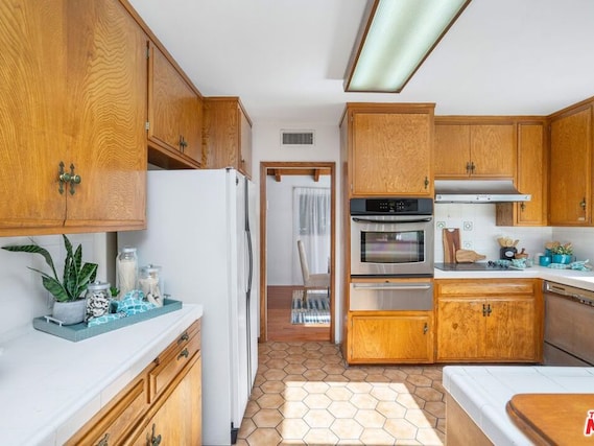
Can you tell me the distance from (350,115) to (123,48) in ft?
5.98

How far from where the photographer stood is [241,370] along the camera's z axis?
1.97 m

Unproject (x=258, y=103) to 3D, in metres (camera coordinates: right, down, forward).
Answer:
(-0.34, -1.06, 2.75)

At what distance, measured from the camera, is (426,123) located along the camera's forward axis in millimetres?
2714

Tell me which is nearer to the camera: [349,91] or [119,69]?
[119,69]

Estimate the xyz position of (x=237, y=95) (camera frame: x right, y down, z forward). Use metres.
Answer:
(-0.49, -1.06, 2.57)

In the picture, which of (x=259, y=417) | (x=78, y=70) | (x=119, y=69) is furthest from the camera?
(x=259, y=417)

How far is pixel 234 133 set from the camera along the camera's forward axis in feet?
8.50

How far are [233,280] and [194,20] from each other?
4.65 feet

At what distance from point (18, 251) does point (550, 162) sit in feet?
13.2

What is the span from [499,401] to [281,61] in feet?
6.62

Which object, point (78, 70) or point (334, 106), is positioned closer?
point (78, 70)

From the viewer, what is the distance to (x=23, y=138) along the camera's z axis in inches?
36.2

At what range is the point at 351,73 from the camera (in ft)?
6.55

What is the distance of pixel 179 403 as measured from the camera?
1399mm

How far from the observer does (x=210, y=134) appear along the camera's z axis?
2609 millimetres

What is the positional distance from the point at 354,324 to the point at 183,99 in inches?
89.6

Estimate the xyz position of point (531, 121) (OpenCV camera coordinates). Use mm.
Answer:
(2285, -983, 2952)

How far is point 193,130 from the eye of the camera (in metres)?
2.36

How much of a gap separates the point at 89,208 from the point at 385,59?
1.74 meters

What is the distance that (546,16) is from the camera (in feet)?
4.98

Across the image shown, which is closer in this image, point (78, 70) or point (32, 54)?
point (32, 54)

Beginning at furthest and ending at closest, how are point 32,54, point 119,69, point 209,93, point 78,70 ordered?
point 209,93 → point 119,69 → point 78,70 → point 32,54
